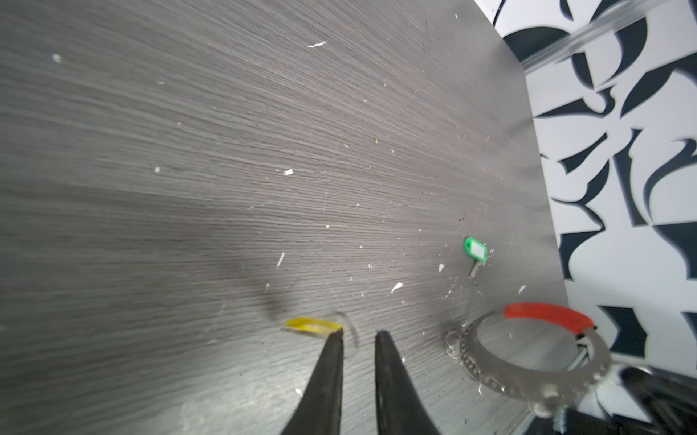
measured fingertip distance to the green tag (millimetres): 274
